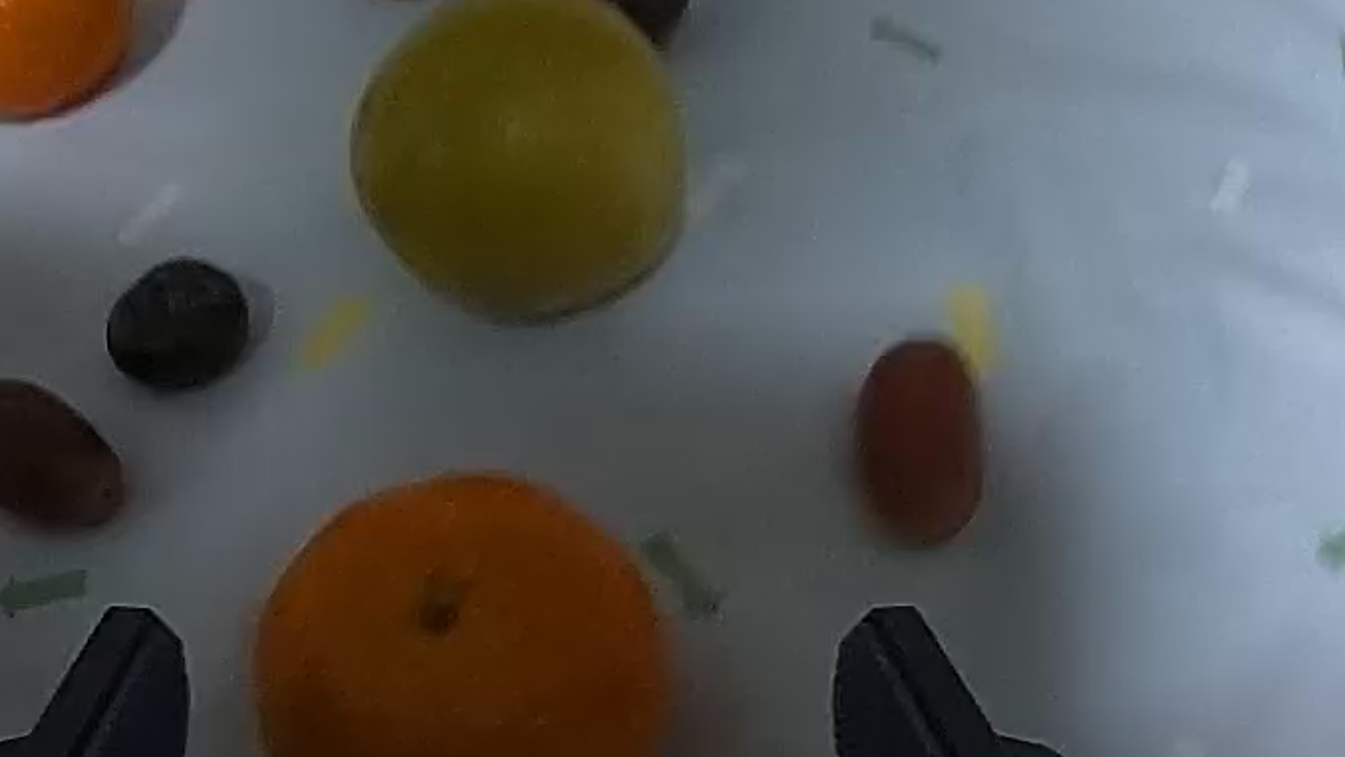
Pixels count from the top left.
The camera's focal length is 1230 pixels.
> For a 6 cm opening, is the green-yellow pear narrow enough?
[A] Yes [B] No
A
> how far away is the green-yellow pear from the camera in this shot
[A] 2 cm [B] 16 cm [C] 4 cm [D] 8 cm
B
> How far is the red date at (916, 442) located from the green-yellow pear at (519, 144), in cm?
7 cm.
